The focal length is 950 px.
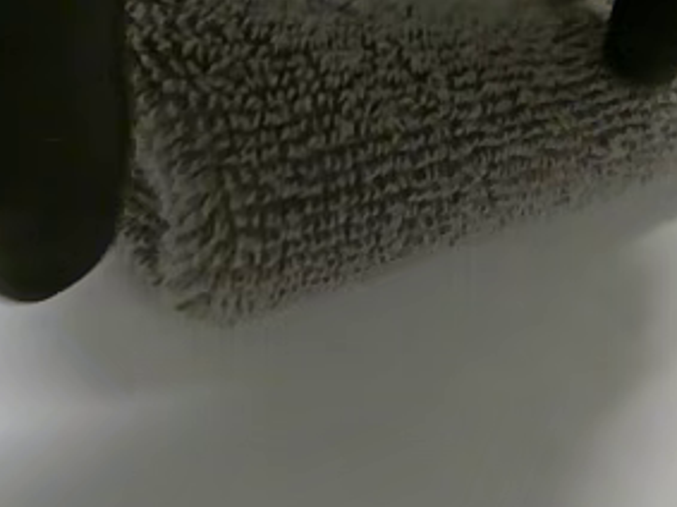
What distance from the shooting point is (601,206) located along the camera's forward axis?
19.6 cm

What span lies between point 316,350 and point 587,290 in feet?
0.20

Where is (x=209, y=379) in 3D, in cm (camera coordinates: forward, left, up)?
(13.7, 1.8, -1.8)

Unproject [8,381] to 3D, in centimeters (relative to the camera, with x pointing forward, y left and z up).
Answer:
(12.7, 4.2, -1.6)

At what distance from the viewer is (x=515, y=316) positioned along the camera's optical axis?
0.17 metres

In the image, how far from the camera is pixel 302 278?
0.14 meters

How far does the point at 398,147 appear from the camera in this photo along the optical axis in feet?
0.49

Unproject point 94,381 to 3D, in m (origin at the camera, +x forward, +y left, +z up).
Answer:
(0.131, 0.032, -0.017)

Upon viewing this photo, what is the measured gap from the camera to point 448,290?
0.539 feet

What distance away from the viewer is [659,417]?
6.34 inches

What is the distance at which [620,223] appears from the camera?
0.20m

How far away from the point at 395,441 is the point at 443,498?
0.035ft

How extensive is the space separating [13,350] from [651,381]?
0.11 meters

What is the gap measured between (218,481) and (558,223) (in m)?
0.09

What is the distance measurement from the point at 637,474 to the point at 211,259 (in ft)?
0.25

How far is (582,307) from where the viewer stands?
17.4cm

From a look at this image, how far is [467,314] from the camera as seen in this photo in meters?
0.16

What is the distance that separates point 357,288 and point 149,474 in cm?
4.9
